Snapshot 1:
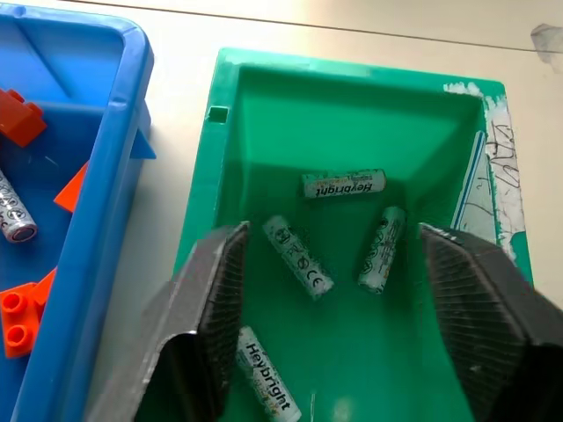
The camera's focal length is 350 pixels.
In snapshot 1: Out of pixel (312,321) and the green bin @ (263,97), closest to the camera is the green bin @ (263,97).
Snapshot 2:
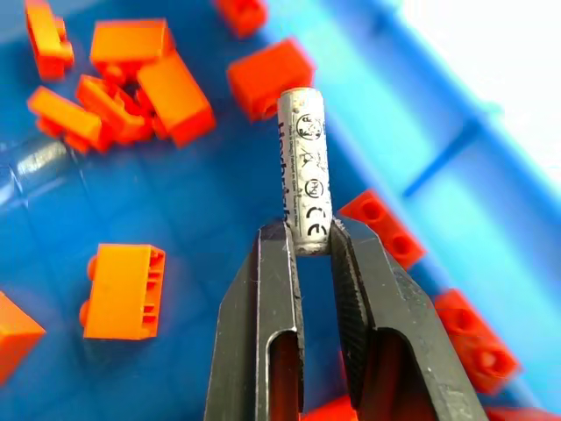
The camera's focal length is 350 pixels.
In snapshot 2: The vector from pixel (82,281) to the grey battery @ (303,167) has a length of 10.0 cm.
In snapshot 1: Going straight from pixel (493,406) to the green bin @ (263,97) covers 14.7 cm.
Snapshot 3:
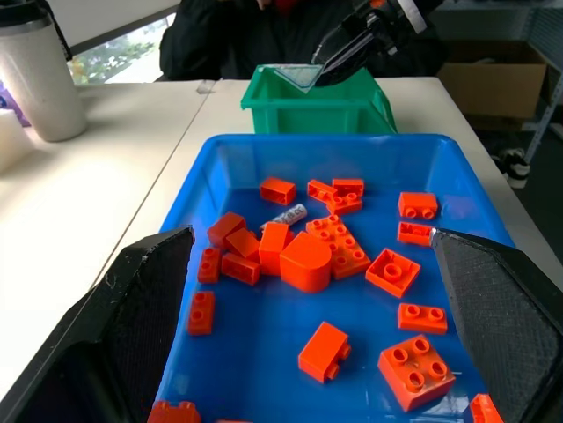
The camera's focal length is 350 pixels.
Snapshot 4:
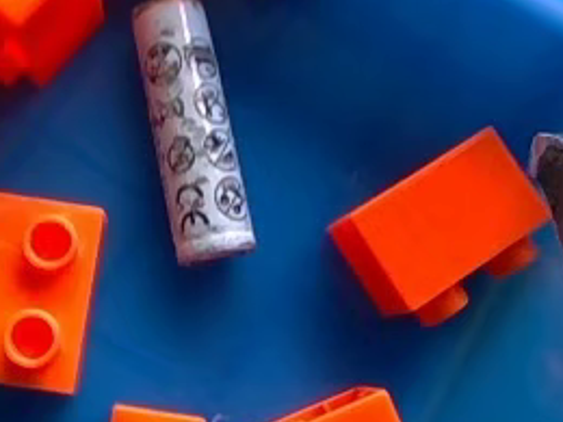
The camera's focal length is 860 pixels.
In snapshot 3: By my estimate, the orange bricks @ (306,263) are 24.8 cm from the camera.
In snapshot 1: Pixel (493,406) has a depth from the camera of 6.3 cm.
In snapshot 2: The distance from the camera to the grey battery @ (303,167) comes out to 9.6 cm.
